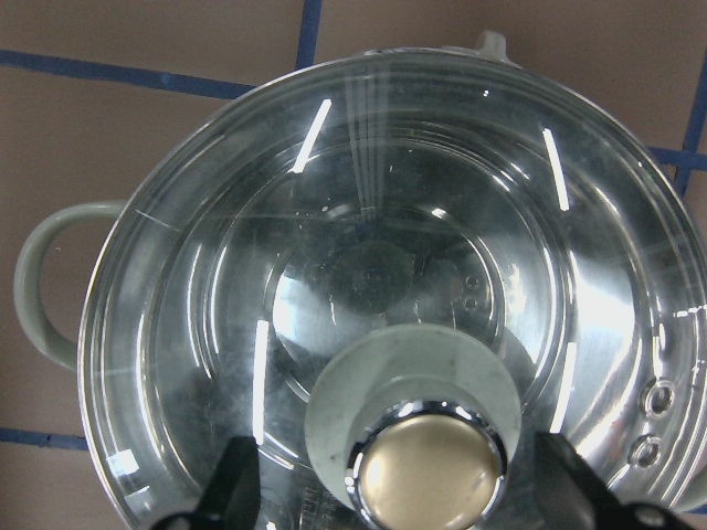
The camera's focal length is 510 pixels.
Going straight from the spot at pixel x=368, y=80 to the knob at x=426, y=463 covers 12.4 cm.
By my estimate, the knob at x=426, y=463 is 13.5 cm from the camera.
The spot at pixel x=512, y=442 appears at a camera distance of 16.3 cm.
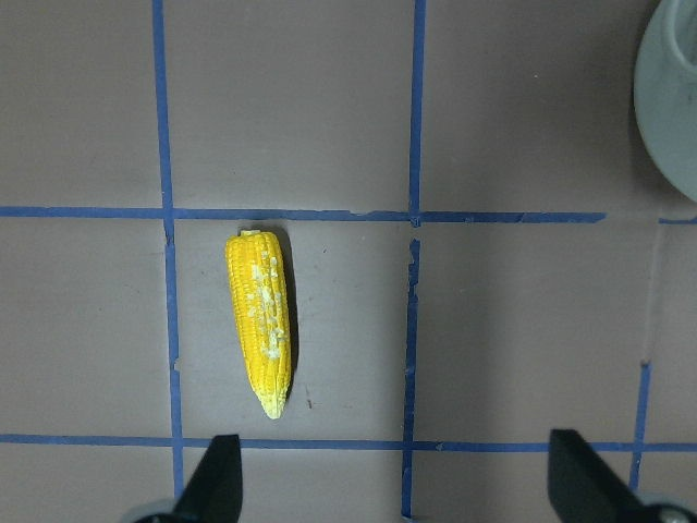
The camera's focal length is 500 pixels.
Going straight from the corn at x=259, y=323 to the spot at pixel x=149, y=21 covers 29.5 cm.
By my estimate, the corn at x=259, y=323 is 47.3 cm from the camera.
The spot at pixel x=15, y=134 appears at a camera distance of 47.7 cm.
